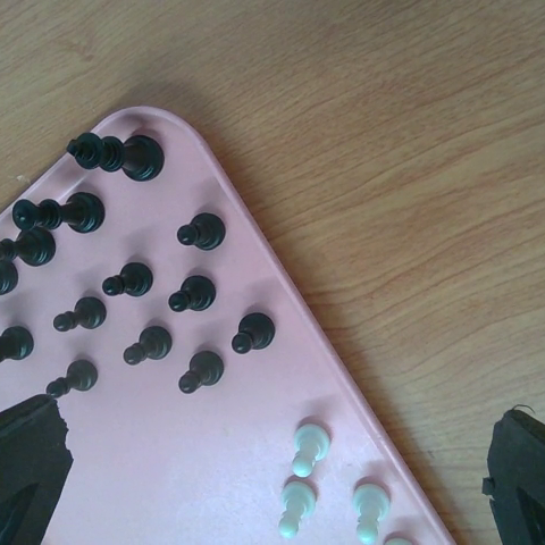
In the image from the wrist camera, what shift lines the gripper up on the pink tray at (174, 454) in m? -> 0.05 meters to the left and 0.10 meters down, then it's aligned.
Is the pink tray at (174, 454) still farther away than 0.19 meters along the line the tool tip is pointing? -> No.
